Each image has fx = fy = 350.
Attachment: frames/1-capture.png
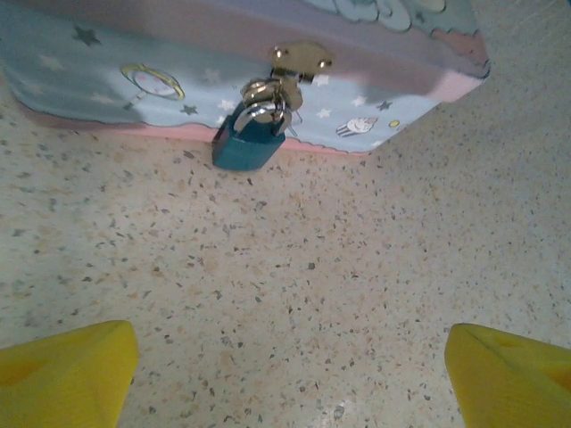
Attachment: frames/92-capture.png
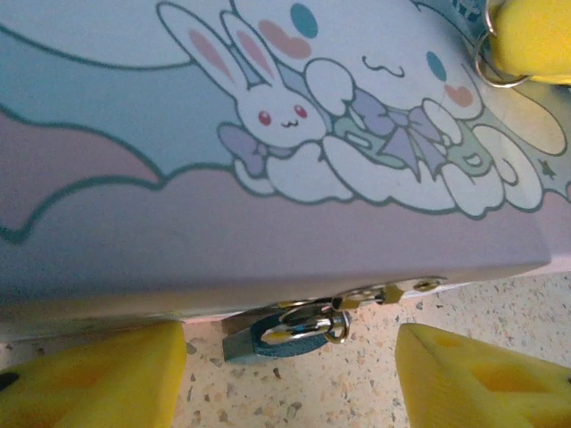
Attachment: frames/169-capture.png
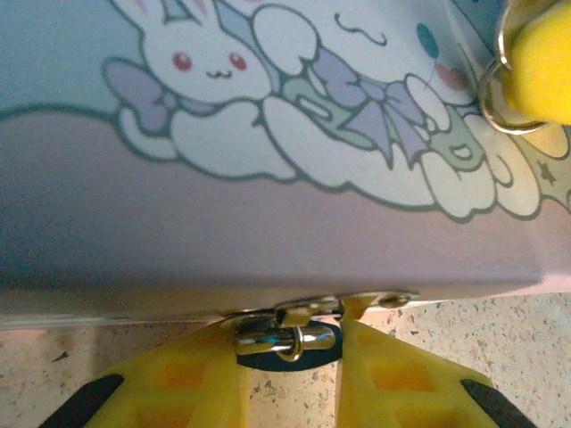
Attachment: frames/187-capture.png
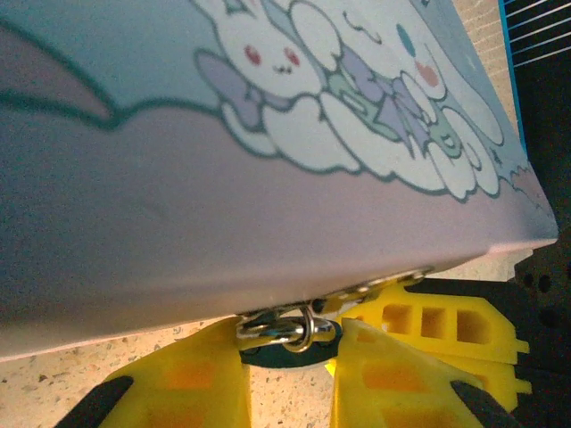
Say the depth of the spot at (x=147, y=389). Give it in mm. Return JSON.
{"value_mm": 60}

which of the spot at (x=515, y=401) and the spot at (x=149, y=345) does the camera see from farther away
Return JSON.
{"value": "spot at (x=149, y=345)"}

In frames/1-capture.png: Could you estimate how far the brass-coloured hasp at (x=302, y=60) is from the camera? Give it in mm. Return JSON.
{"value_mm": 108}

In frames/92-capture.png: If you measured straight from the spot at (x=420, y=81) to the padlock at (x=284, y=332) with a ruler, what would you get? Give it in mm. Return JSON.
{"value_mm": 61}

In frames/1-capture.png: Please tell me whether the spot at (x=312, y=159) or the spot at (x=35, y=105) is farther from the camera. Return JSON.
{"value": "spot at (x=312, y=159)"}

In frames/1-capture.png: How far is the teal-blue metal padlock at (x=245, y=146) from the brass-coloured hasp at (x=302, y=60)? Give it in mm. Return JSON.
{"value_mm": 43}

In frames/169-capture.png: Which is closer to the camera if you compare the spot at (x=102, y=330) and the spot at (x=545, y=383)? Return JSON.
{"value": "spot at (x=102, y=330)"}

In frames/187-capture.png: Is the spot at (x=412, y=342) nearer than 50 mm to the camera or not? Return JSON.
{"value": false}

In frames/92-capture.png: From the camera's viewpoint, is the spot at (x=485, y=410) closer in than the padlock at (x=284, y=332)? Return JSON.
{"value": true}

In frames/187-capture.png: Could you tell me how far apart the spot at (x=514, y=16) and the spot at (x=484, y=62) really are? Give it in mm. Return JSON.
{"value_mm": 187}

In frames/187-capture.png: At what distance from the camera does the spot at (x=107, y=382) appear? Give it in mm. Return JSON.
{"value_mm": 62}

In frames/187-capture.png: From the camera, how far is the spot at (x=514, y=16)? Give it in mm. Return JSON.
{"value_mm": 513}

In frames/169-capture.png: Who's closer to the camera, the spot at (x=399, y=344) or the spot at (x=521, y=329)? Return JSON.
{"value": "spot at (x=399, y=344)"}

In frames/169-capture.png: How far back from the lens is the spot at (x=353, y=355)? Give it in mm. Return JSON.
{"value_mm": 72}

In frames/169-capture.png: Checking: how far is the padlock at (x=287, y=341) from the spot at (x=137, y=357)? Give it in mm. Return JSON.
{"value_mm": 31}

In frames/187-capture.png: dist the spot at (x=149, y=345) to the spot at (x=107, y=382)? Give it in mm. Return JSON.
{"value_mm": 69}

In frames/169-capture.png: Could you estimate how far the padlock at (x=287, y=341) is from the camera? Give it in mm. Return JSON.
{"value_mm": 76}

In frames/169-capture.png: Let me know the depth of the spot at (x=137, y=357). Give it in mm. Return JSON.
{"value_mm": 70}

